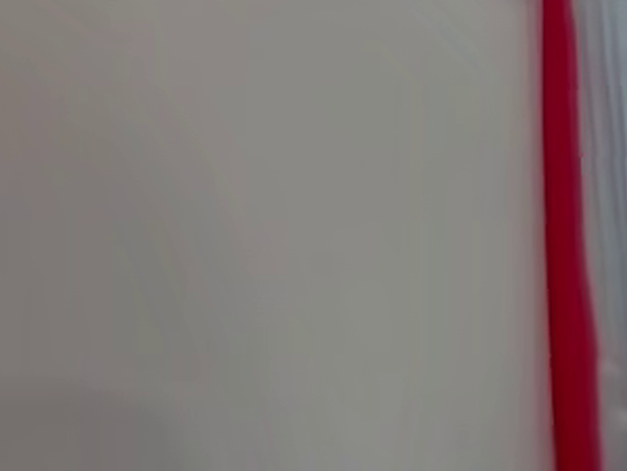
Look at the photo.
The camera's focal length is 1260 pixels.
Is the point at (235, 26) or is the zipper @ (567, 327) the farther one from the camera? point at (235, 26)
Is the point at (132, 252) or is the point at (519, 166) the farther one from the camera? point at (519, 166)
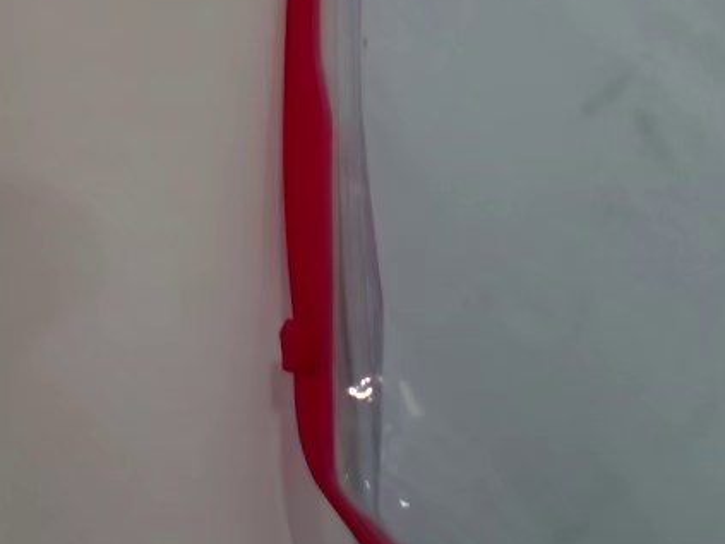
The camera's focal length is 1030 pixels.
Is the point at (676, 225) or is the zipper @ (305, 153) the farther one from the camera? point at (676, 225)
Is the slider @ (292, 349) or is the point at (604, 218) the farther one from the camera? point at (604, 218)
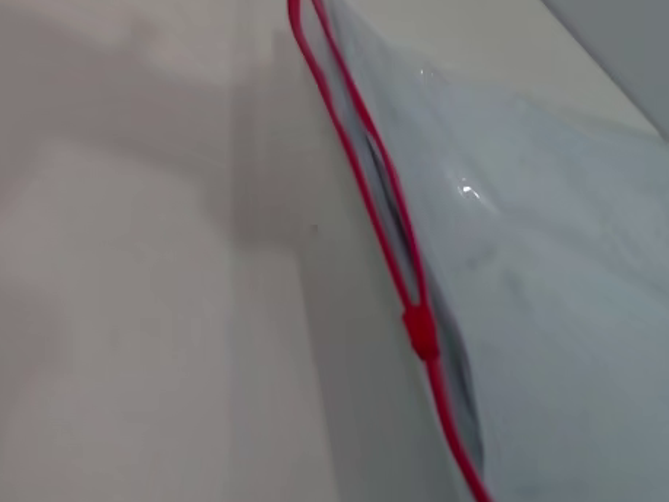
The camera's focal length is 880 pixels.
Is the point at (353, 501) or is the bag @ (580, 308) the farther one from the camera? bag @ (580, 308)
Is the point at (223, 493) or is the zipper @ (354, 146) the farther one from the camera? zipper @ (354, 146)
